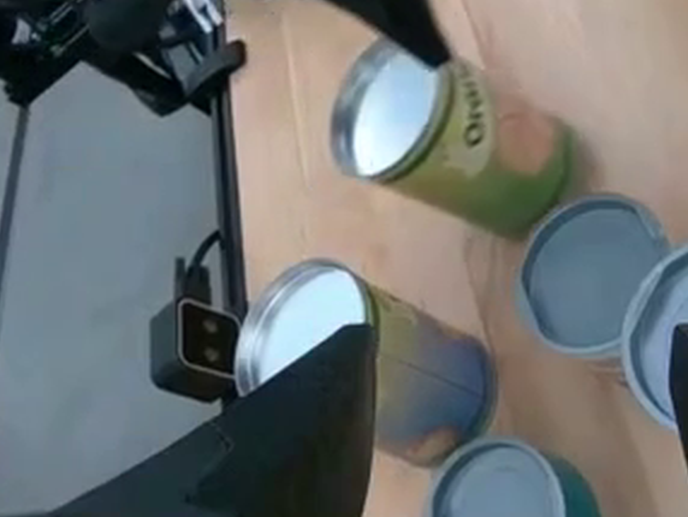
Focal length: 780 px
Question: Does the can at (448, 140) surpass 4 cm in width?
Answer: Yes.

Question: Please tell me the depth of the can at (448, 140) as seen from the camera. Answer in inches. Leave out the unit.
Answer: 12.5

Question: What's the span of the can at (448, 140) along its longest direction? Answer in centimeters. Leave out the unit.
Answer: 11.5

